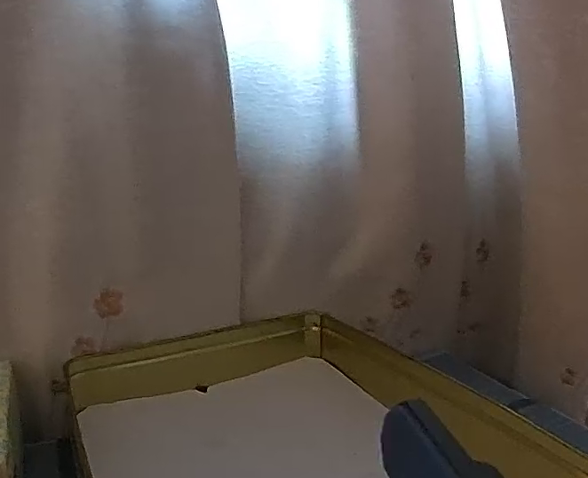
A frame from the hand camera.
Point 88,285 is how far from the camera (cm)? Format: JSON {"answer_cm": 32.7}
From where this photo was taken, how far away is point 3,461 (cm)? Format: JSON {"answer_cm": 21.6}
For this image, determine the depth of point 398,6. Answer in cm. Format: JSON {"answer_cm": 35.3}
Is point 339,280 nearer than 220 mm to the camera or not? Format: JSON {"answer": false}
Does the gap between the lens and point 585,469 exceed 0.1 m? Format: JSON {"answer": true}
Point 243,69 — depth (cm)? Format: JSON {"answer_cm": 33.8}
